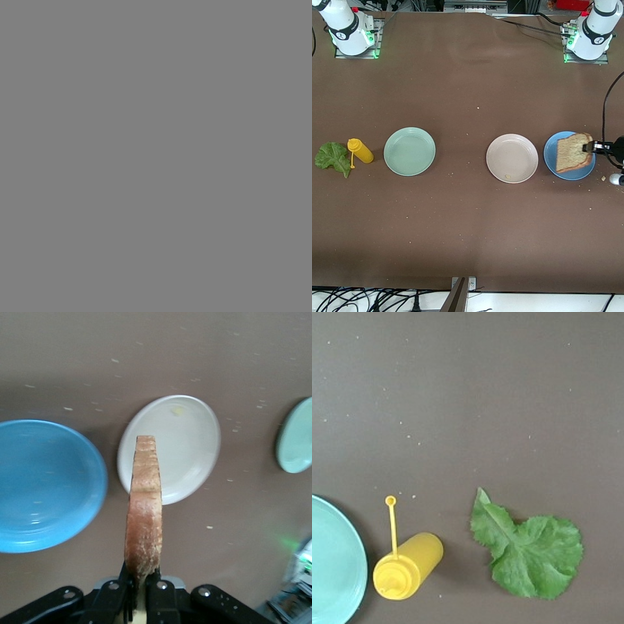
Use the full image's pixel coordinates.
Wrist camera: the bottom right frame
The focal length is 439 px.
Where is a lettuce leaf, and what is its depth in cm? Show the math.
Location: (529, 553)
Opposite edges: (470, 531), (577, 571)
Apparent size = sqrt((577 - 470)^2 + (571 - 531)^2) = 114 px
Real size ≈ 14.9 cm
Depth = focal length * real size / apparent size = 439 * 14.9 / 114 = 57.4 cm
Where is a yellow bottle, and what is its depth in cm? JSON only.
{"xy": [407, 569], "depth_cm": 43.0}
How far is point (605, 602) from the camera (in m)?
0.586
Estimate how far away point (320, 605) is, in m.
0.578
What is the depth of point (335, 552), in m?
0.570
